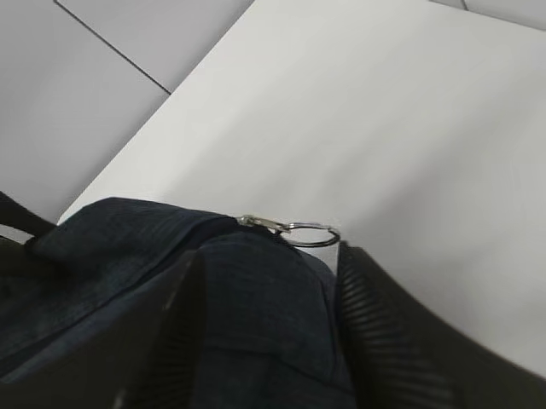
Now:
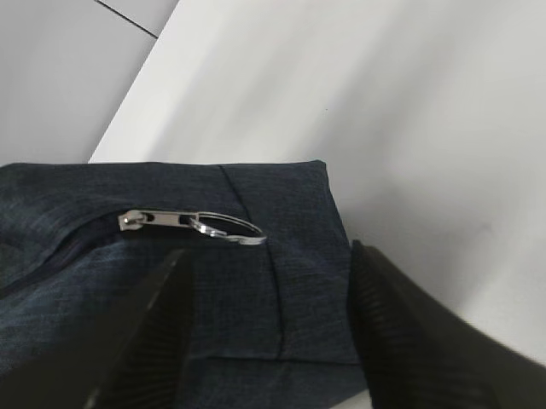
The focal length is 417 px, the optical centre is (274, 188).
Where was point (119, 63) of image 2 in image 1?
[124, 113]
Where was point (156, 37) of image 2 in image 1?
[170, 92]
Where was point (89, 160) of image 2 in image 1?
[73, 201]
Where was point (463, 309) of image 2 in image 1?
out of view
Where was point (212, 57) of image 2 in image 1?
[219, 147]
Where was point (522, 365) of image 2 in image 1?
on the gripper
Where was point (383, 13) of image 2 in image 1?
[405, 189]
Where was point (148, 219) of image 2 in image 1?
moved
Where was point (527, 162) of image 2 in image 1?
out of view
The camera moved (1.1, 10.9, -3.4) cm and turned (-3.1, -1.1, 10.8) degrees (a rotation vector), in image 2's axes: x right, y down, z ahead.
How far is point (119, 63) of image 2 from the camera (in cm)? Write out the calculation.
In image 1: (124, 113)
Lens distortion: small
With the camera's turn undone = (124, 113) rotated by (3.1, 1.1, -10.8) degrees = (118, 119)
Shift in y = 119 - 63 = 56 px
Pixels from centre = 119 - 188 = -69 px
Depth = (focal length × move down - pixels from centre × move ahead) / shift = (417 × 10.9 - (-69) × (-3.4)) / 56 = (4545.3 - 234.6) / 56 = 4310.7 / 56 = 77.0 cm
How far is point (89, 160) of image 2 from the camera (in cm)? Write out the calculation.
In image 1: (73, 201)
Lens distortion: small
With the camera's turn undone = (73, 201) rotated by (3.1, 1.1, -10.8) degrees = (87, 215)
Shift in y = 215 - 160 = 55 px
Pixels from centre = 215 - 188 = 27 px
Depth = (focal length × move down - pixels from centre × move ahead) / shift = (417 × 10.9 - 27 × (-3.4)) / 55 = (4545.3 - (-91.8)) / 55 = 4637.1 / 55 = 84.3 cm
